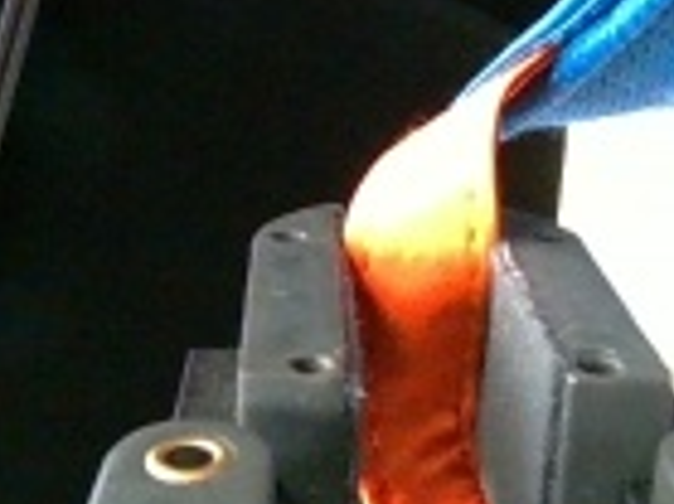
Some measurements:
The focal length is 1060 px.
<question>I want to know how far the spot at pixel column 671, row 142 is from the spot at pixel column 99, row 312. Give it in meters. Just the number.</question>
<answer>0.88</answer>
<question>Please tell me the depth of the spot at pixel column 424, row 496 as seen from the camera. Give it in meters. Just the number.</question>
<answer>0.12</answer>
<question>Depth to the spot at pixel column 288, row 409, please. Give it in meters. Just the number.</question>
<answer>0.08</answer>
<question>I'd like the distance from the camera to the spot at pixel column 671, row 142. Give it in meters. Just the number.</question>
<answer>0.65</answer>
